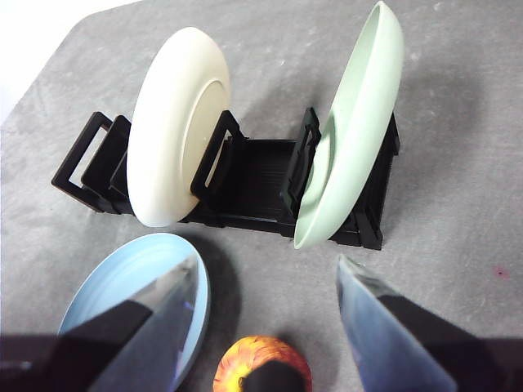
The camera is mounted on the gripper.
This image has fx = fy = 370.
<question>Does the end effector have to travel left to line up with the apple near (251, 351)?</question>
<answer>yes</answer>
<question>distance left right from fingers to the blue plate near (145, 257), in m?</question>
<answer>0.143 m left</answer>
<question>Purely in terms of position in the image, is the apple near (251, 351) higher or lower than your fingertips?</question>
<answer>lower</answer>
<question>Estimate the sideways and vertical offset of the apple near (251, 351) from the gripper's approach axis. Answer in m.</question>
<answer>0.012 m left, 0.133 m down</answer>
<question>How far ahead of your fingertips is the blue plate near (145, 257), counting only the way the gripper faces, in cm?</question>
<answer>26.4 cm</answer>
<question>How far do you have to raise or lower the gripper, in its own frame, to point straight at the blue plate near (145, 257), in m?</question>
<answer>0.154 m down</answer>
